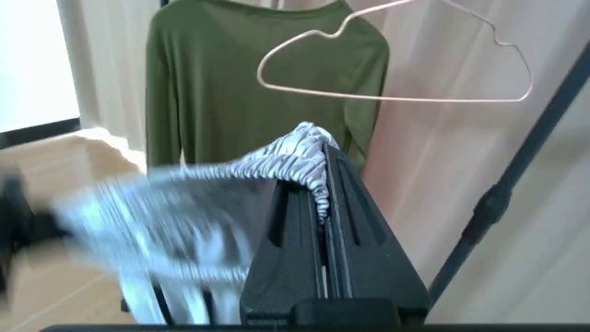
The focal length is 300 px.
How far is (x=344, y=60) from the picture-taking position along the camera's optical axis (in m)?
0.577

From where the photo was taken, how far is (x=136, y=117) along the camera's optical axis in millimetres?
1163

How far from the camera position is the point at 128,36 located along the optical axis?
965 millimetres

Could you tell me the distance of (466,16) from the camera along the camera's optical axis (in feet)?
1.830

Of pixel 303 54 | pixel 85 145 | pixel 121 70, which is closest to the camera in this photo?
pixel 303 54

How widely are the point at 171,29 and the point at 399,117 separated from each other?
0.514m

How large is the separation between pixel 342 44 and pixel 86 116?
4.258 feet

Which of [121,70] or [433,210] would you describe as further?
[121,70]

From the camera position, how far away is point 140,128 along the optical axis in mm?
1199

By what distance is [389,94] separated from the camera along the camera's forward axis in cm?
69.5

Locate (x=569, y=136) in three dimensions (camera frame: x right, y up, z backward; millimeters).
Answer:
(532, 56, -567)

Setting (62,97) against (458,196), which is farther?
(62,97)

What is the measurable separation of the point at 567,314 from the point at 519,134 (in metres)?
0.501

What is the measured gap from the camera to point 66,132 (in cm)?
154.2

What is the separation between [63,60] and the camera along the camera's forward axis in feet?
4.021

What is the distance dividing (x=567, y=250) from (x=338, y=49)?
67.4cm

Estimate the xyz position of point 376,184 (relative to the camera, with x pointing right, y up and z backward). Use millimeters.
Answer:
(226, -52, -809)

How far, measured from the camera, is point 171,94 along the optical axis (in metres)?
0.510

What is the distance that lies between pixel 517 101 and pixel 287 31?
45.7cm

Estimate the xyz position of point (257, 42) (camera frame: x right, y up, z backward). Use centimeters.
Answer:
(-6.1, 21.1, -51.0)

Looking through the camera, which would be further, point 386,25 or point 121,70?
point 121,70

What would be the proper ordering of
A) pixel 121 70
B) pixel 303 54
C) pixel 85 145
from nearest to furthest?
pixel 303 54 < pixel 121 70 < pixel 85 145

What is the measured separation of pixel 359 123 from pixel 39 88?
165.3cm
